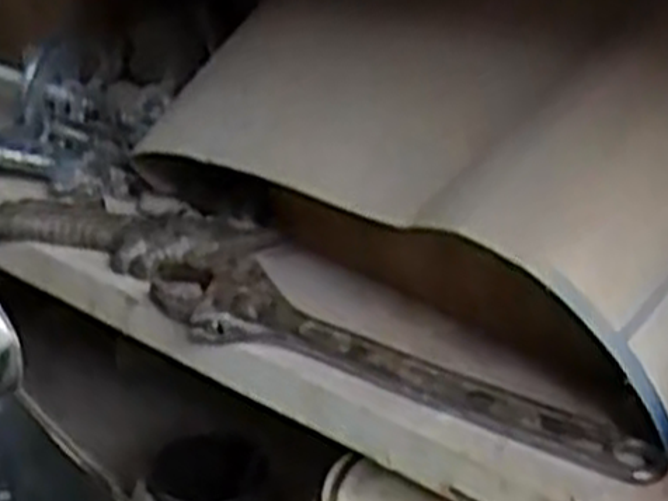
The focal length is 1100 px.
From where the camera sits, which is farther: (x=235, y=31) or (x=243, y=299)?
(x=235, y=31)

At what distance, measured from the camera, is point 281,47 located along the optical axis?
0.736 meters

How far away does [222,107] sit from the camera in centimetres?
67.2

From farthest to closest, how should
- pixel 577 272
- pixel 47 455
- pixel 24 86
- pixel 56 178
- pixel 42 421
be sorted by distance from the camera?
pixel 24 86 > pixel 56 178 > pixel 47 455 > pixel 42 421 > pixel 577 272

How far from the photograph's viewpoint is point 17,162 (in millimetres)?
737

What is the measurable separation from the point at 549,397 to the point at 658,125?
5.51 inches

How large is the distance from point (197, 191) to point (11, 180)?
156 millimetres

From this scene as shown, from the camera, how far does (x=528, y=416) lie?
51.6 centimetres

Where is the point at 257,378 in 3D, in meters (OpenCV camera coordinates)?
(-0.040, 0.067, 0.571)

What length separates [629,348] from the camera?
0.475 m

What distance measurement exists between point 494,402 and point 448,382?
2.9 centimetres

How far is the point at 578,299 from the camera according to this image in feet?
1.536

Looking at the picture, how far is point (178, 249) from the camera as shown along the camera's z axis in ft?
2.104

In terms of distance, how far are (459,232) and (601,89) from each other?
0.356ft

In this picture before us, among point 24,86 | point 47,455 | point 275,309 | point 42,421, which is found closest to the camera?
point 42,421

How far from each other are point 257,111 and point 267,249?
0.083m

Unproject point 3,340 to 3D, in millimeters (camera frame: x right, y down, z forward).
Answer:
(-153, 42, 510)

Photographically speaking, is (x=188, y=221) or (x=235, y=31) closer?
(x=188, y=221)

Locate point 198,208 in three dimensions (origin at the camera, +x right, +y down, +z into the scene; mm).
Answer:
(-84, -26, 686)

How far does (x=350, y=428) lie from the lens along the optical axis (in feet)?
1.733

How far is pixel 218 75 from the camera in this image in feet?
2.348

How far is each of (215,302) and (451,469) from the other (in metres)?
0.155

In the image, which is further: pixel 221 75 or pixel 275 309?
pixel 221 75
